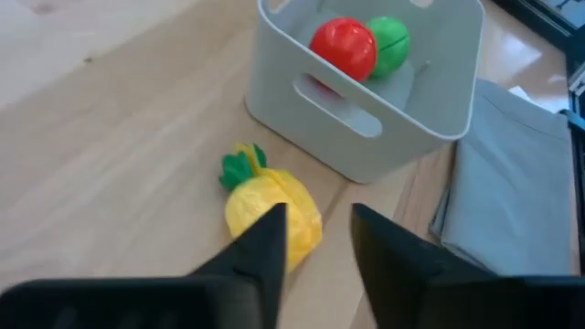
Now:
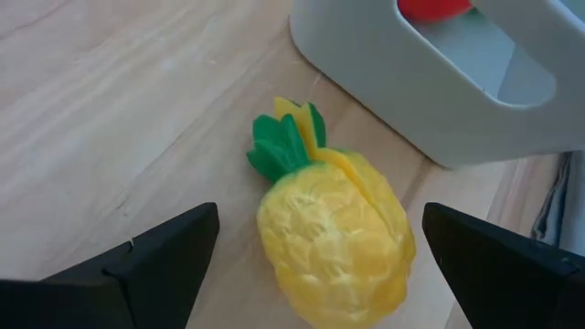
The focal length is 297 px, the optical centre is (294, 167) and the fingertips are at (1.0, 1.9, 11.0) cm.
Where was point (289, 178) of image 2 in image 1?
[241, 184]
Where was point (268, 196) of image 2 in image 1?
[230, 197]
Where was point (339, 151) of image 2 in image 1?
[273, 169]
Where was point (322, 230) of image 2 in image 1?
[259, 208]
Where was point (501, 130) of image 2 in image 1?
[371, 151]
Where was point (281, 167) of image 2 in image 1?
[238, 181]
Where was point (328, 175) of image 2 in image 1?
[264, 180]
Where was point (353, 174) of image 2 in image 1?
[277, 179]
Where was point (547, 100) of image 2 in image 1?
[381, 131]
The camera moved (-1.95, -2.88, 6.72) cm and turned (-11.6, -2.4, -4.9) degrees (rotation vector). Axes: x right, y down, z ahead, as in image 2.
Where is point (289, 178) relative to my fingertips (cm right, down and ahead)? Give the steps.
Match in image 1: (241, 184)
Lens distortion: small
Corrected for the turn = (241, 184) rotated by (11.6, 2.4, 4.9) degrees = (255, 120)
Shift in y = 120 − 178 = -58 px
Pixels from centre = 120 − 167 = -47 px
Depth = (focal length × move down − pixels from centre × move ahead) ÷ shift = (297 × (-2.88) − (-47) × 6.72) ÷ (-58) = (-855.36 − (-315.84)) ÷ (-58) = -539.52 ÷ (-58) = 9.3 cm
Right of the camera = (x − centre x) × depth ÷ focal length = (289 − 294) × 9.3 ÷ 297 = -0.2 cm
Down from the camera = (y − centre y) × depth ÷ focal length = (178 − 167) × 9.3 ÷ 297 = 0.3 cm
Offset = (right, down, depth) − fingertips = (-0.2, 0.3, 9.3) − (1.0, 1.9, 11.0) = (-1.2, -1.6, -1.7) cm
Between the fingers? no
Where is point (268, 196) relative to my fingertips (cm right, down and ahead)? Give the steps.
Match in image 1: (230, 197)
Lens distortion: small
Corrected for the turn = (230, 197) rotated by (11.6, 2.4, 4.9) degrees = (243, 132)
Shift in y = 132 − 196 = -64 px
Pixels from centre = 132 − 167 = -35 px
Depth = (focal length × move down − pixels from centre × move ahead) ÷ shift = (297 × (-2.88) − (-35) × 6.72) ÷ (-64) = (-855.36 − (-235.2)) ÷ (-64) = -620.16 ÷ (-64) = 9.7 cm
Right of the camera = (x − centre x) × depth ÷ focal length = (268 − 294) × 9.7 ÷ 297 = -0.8 cm
Down from the camera = (y − centre y) × depth ÷ focal length = (196 − 167) × 9.7 ÷ 297 = 0.9 cm
Offset = (right, down, depth) − fingertips = (-0.8, 0.9, 9.7) − (1.0, 1.9, 11.0) = (-1.8, -1.0, -1.3) cm
Between the fingers? maybe
